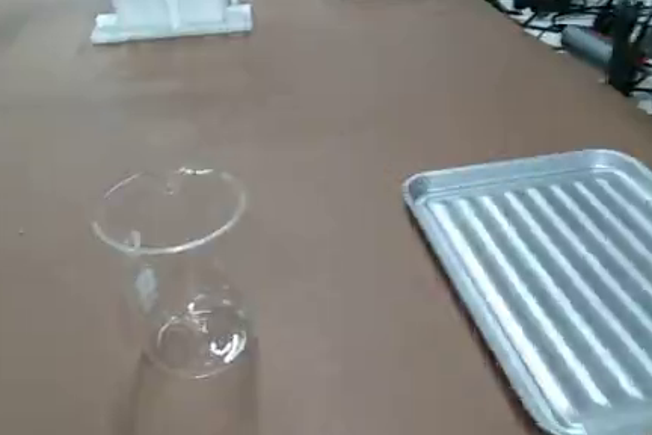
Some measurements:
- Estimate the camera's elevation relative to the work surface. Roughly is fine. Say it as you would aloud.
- Two hundred sixty-four millimetres
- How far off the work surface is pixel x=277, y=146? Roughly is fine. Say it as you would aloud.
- Zero millimetres
